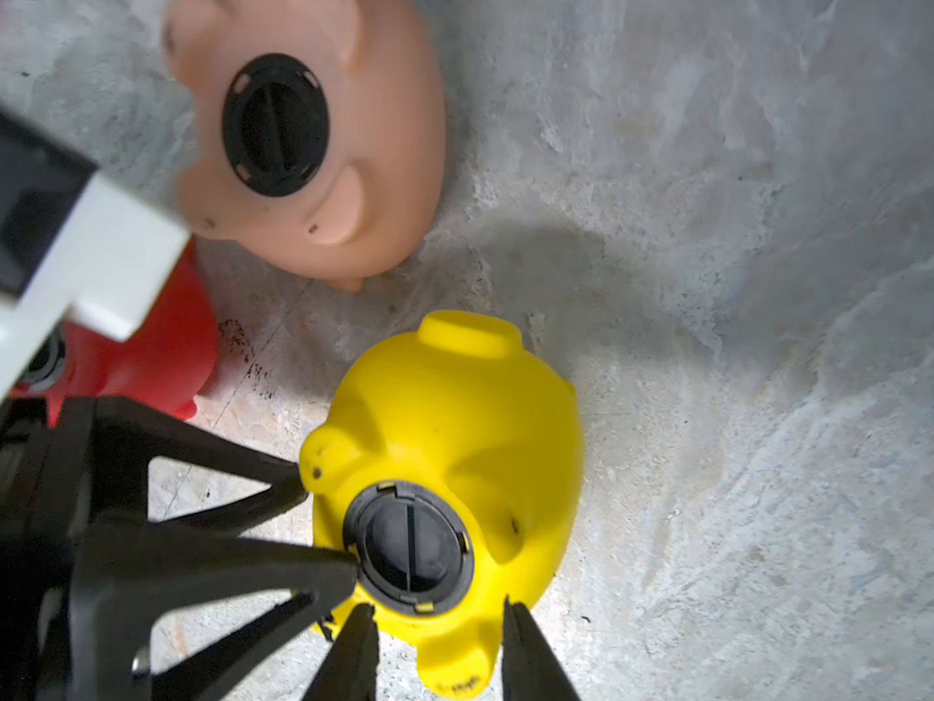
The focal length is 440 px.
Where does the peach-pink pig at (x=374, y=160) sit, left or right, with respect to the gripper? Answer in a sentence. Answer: I'd say left.
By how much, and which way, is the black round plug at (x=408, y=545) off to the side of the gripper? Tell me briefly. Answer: 8 millimeters left, approximately.
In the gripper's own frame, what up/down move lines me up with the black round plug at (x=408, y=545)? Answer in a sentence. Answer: It's 26 millimeters down.
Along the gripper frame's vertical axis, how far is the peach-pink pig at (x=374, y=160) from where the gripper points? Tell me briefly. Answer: 82 millimeters up in the tool frame.
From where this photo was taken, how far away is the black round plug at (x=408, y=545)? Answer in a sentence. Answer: It's roughly 148 millimeters from the lens.
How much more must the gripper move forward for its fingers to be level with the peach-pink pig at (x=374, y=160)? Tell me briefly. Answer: About 107 millimeters along the axis.
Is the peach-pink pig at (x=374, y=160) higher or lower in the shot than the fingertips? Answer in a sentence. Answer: The peach-pink pig at (x=374, y=160) is higher in the shot.
